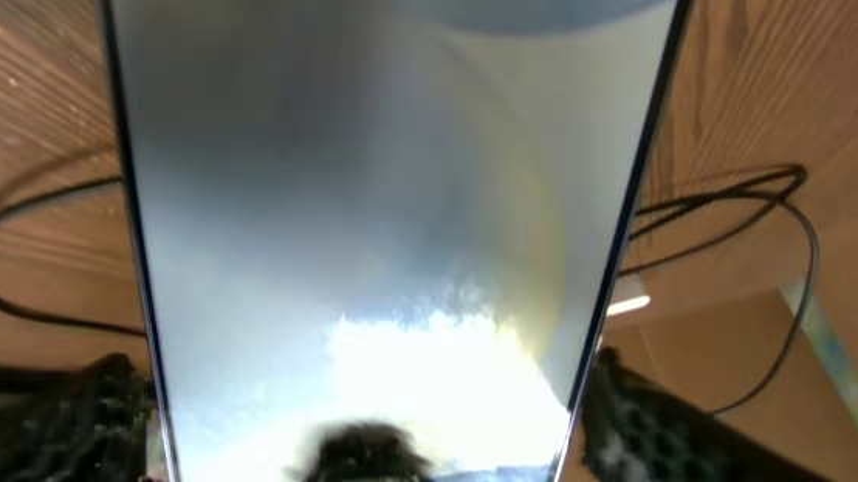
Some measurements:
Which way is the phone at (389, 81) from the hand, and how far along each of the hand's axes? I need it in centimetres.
Right 0.4 cm / up 5.8 cm / back 0.8 cm
